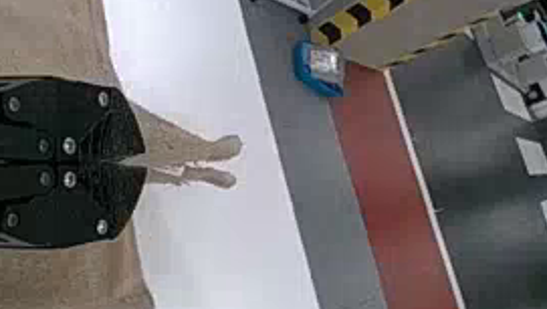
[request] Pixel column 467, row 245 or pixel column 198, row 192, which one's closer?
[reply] pixel column 198, row 192
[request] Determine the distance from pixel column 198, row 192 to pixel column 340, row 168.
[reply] around 186 centimeters
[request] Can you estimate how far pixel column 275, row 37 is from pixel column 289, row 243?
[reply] around 181 centimeters
